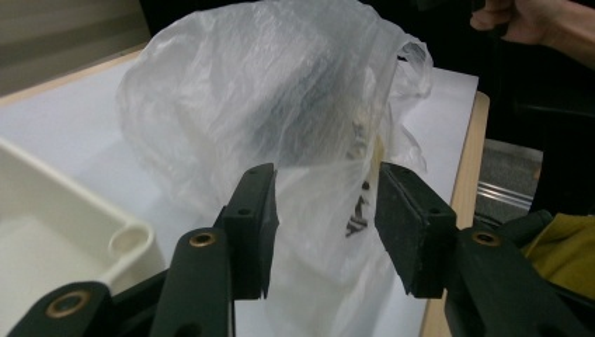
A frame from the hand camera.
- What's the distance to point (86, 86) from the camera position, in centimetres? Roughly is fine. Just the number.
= 41
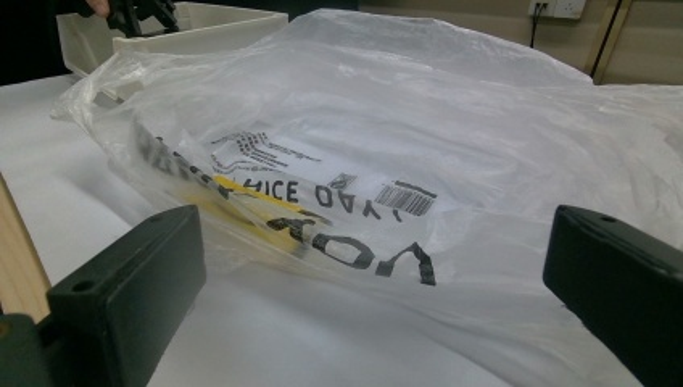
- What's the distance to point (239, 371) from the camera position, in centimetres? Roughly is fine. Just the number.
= 14
